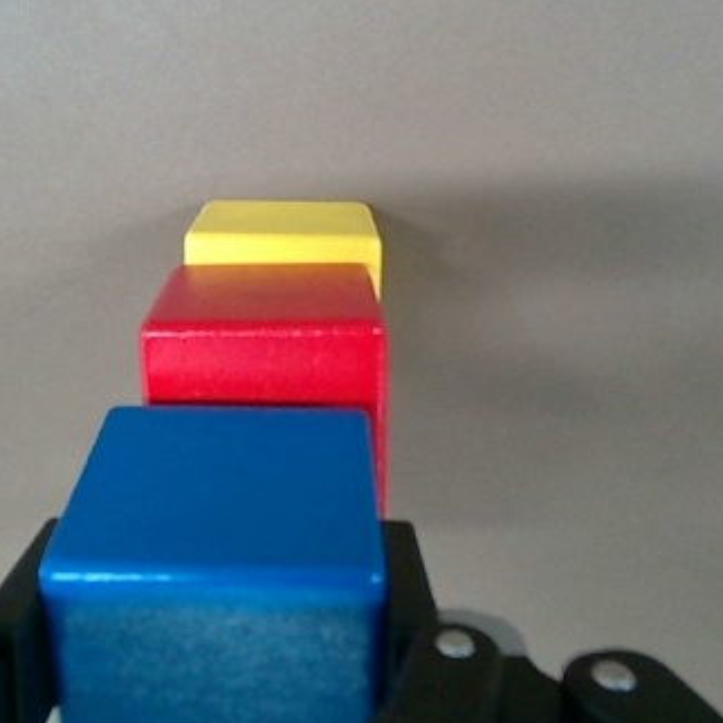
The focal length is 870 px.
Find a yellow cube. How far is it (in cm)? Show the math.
Location: (232, 232)
Edges: (196, 220), (380, 251)
Span in pixels = sqrt((380 - 196)^2 + (251 - 220)^2) = 187 px
Actual span ≈ 5.0 cm
Depth = focal length * actual span / span in pixels = 870 * 5.0 / 187 = 23.3 cm
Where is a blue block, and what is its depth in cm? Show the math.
Location: (212, 569)
Edges: (43, 597), (382, 597)
Span in pixels = 382 - 43 = 339 px
Actual span ≈ 4.7 cm
Depth = focal length * actual span / span in pixels = 870 * 4.7 / 339 = 12.1 cm
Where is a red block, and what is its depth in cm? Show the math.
Location: (232, 333)
Edges: (144, 389), (385, 389)
Span in pixels = 385 - 144 = 241 px
Actual span ≈ 4.8 cm
Depth = focal length * actual span / span in pixels = 870 * 4.8 / 241 = 17.3 cm
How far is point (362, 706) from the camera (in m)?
0.123
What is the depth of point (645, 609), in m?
0.296
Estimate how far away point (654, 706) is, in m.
0.101
